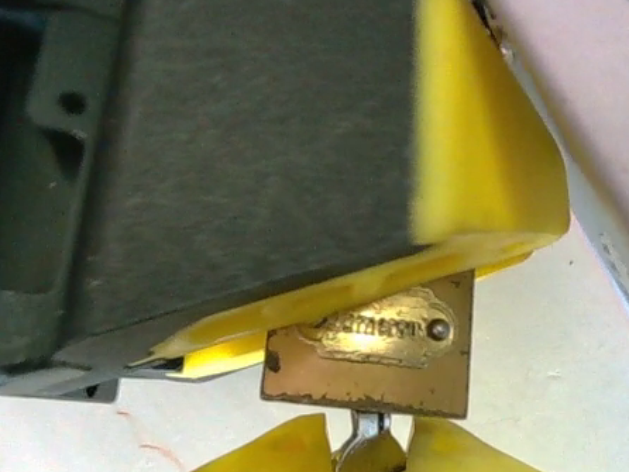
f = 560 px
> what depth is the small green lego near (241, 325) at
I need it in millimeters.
This photo doesn't show any small green lego.
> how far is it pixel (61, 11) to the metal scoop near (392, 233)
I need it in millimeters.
I can't answer that: there isn't a metal scoop in the photo.
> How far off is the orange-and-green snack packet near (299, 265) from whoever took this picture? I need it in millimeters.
No orange-and-green snack packet in view, so I can't say.
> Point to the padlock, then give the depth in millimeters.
(375, 351), 76 mm
